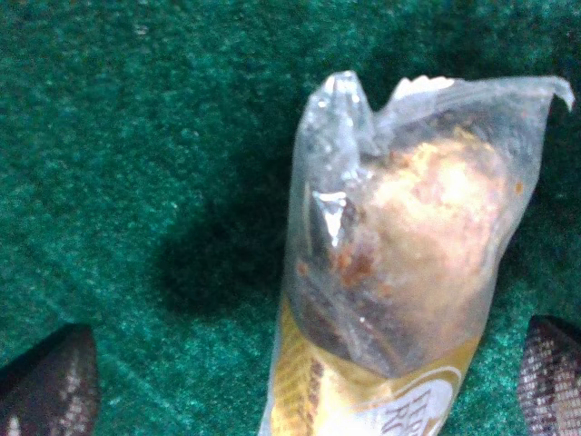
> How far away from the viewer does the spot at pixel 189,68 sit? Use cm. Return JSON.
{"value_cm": 11.4}
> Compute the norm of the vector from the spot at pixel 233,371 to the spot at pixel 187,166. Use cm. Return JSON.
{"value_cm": 5.8}
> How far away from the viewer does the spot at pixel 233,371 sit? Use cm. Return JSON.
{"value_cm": 14.7}
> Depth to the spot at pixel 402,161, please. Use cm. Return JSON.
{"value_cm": 8.6}
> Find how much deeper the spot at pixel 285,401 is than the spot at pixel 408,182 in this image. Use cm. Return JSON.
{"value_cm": 2.6}
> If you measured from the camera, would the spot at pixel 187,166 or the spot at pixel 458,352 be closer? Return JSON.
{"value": "spot at pixel 458,352"}
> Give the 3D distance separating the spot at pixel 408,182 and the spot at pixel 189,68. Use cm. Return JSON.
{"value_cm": 5.4}
